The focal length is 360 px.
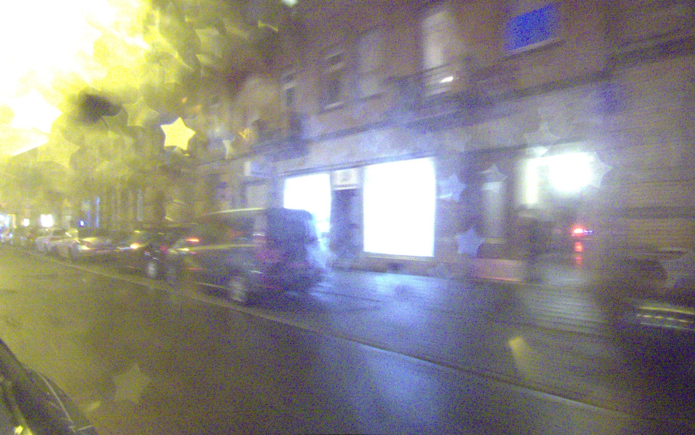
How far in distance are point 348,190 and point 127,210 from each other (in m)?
18.7

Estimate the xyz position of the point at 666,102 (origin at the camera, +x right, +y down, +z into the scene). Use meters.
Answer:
(5.71, -1.94, 6.34)

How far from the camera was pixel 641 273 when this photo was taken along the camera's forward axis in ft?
20.9

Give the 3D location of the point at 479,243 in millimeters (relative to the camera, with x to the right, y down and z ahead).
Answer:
(3324, 639, 8761)

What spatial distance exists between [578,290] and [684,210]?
7.02ft

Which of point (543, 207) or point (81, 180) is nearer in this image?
point (543, 207)

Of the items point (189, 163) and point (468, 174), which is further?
point (189, 163)

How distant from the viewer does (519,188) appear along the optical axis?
818 centimetres

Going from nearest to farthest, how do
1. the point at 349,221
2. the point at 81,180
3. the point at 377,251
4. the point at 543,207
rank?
the point at 543,207 → the point at 377,251 → the point at 349,221 → the point at 81,180

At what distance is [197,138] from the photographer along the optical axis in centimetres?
1779

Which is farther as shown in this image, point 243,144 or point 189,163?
point 189,163

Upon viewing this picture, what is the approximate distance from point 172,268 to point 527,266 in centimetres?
843

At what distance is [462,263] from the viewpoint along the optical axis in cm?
868

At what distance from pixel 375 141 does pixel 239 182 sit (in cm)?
700

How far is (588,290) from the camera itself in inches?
276

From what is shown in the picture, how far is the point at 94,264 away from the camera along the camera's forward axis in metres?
14.8

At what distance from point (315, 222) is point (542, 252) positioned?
17.5ft

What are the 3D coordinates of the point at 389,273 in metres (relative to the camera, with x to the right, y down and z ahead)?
(1.33, 1.56, 10.06)

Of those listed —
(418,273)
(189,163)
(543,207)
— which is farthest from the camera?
(189,163)

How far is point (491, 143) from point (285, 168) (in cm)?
732

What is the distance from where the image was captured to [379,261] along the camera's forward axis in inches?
405

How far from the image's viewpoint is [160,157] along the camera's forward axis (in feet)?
59.7

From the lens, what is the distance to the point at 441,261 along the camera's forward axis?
902 centimetres
